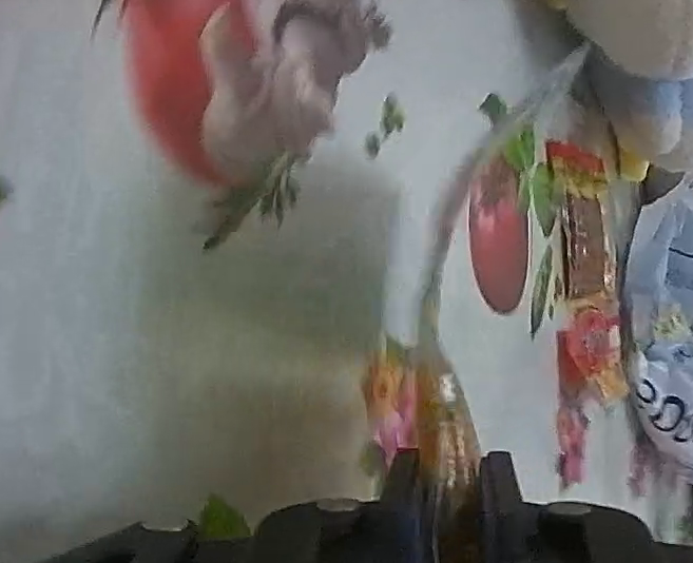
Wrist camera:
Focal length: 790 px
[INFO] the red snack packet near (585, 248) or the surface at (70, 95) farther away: the red snack packet near (585, 248)
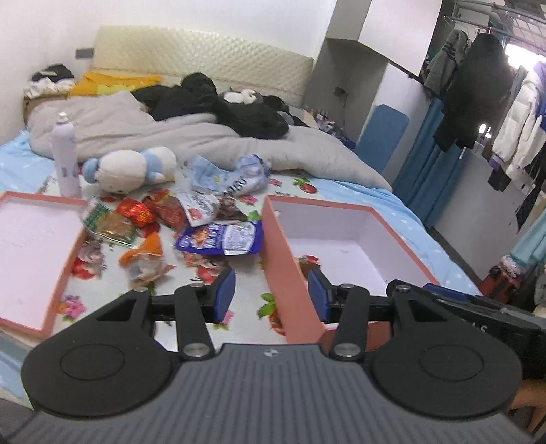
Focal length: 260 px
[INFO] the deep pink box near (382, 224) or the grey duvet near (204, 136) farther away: the grey duvet
